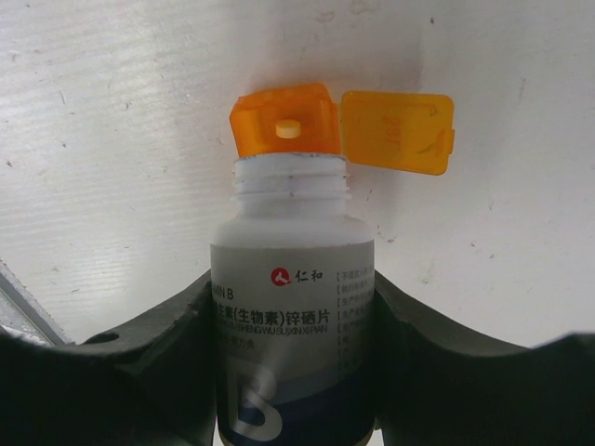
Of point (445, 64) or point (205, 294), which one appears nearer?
point (205, 294)

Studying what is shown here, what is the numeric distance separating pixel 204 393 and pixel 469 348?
70 mm

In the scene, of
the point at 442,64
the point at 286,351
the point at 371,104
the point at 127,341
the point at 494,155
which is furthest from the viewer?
the point at 494,155

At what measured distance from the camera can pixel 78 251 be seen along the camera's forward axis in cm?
19.5

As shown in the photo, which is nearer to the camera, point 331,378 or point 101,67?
point 331,378

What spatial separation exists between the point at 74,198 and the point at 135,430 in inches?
5.75

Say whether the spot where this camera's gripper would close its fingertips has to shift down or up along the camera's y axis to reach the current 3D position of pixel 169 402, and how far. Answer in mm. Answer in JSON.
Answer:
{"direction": "down", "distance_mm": 18}

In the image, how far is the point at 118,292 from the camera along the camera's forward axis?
0.704 ft

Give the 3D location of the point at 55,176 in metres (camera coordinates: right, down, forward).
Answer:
(-0.113, -0.023, 0.167)

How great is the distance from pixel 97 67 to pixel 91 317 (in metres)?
0.16

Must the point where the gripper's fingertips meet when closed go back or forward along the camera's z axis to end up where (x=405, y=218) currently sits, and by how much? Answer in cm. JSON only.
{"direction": "forward", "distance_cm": 4.0}

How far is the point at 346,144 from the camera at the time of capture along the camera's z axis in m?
0.14

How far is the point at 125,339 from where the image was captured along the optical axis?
70mm

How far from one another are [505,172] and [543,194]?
2.8 centimetres

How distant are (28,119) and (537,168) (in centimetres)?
23.1

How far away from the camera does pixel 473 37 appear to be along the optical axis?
138mm

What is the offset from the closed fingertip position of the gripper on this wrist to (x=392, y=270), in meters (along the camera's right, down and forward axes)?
(0.056, 0.009, 0.062)

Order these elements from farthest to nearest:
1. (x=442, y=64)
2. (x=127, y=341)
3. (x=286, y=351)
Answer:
(x=442, y=64), (x=286, y=351), (x=127, y=341)

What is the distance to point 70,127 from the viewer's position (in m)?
0.15

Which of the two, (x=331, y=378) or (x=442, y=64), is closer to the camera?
(x=331, y=378)

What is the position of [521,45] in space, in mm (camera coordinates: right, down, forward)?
(87, -70, 140)

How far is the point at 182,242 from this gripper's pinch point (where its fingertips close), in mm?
76

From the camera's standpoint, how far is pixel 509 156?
169 millimetres

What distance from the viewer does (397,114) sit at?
0.393 ft

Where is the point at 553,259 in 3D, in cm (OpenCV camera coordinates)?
(15.0, 2.0, 21.1)

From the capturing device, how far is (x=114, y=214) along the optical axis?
7.13 inches

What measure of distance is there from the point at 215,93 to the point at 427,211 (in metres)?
0.12
